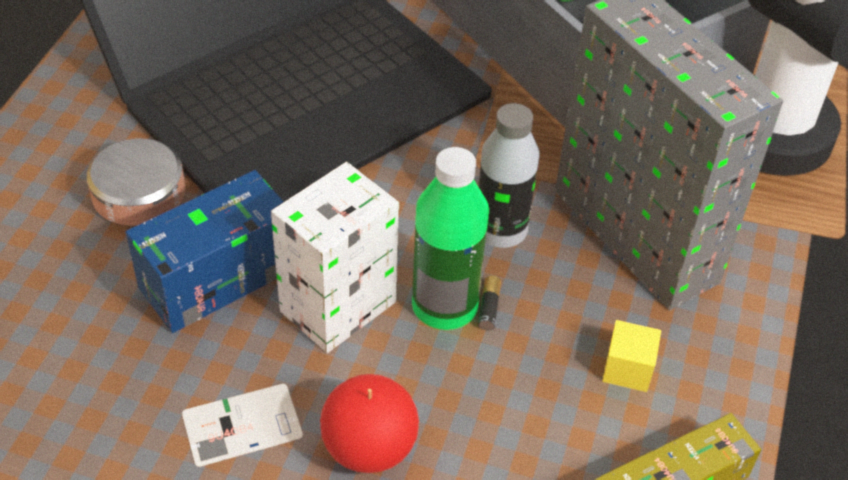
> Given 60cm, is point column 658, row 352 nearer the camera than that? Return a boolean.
False
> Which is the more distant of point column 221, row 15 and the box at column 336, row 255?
Point column 221, row 15
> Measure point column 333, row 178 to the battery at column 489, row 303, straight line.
17.8cm
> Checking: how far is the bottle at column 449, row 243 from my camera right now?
95.2cm
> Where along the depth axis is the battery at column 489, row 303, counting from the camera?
103.9cm
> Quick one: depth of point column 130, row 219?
108.9cm
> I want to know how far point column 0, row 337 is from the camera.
101.5cm
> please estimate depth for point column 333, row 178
97.1cm
